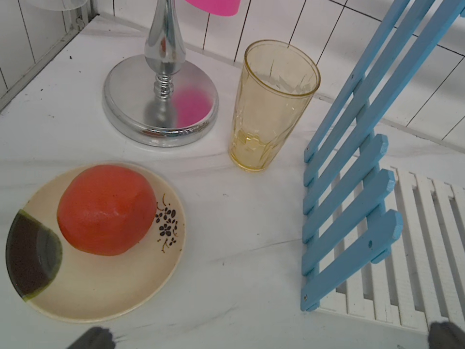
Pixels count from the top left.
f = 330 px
Question: Still short of the small plate seen at (80, 287) after the jaws advance 30 cm straight ahead?
Answer: No

Question: I need to line up with the small plate seen at (80, 287). How far sideways? Tell me briefly.
Answer: From here, 15.4 cm to the left.

